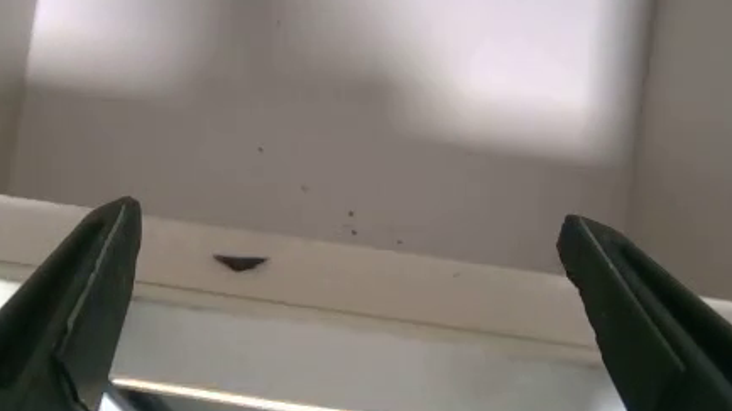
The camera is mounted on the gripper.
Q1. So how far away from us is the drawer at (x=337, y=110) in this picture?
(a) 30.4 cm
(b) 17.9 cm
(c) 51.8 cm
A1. (a) 30.4 cm

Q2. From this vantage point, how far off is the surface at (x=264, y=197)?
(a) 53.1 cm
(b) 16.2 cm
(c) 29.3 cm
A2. (c) 29.3 cm

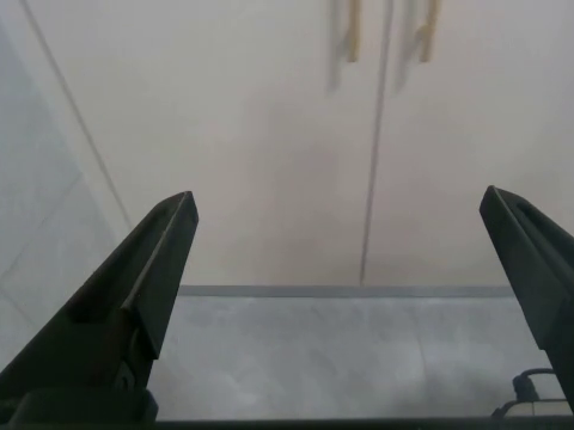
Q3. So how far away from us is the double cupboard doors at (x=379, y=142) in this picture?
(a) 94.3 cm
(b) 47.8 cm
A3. (b) 47.8 cm

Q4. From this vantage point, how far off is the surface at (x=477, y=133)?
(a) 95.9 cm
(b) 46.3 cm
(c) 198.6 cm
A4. (b) 46.3 cm

